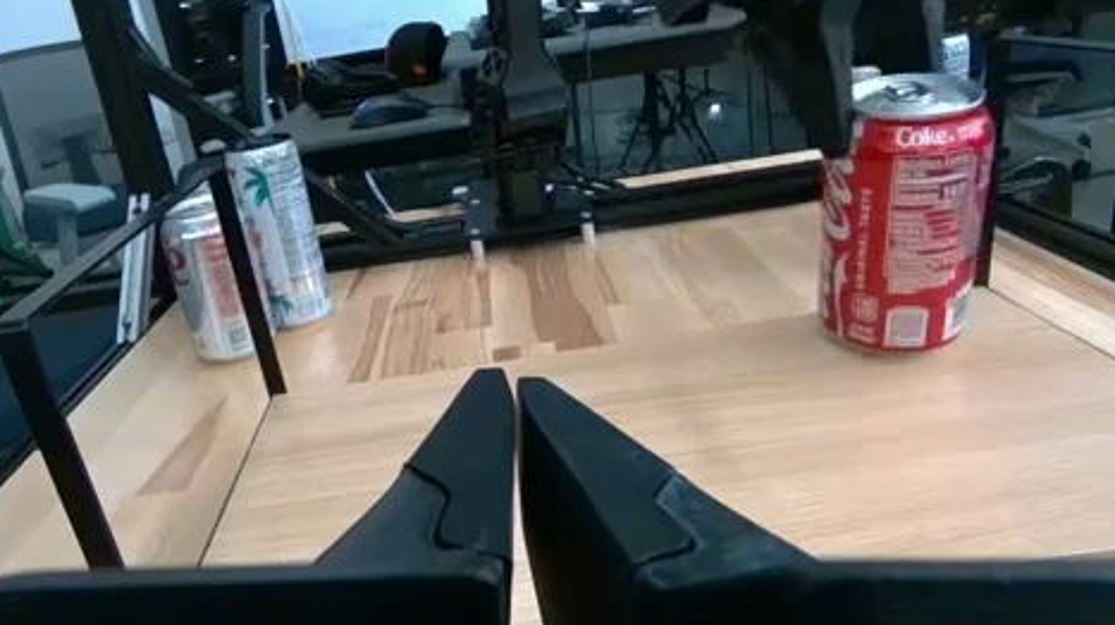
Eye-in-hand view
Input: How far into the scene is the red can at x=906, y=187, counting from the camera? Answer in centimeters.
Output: 35.4
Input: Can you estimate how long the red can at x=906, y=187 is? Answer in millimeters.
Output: 132
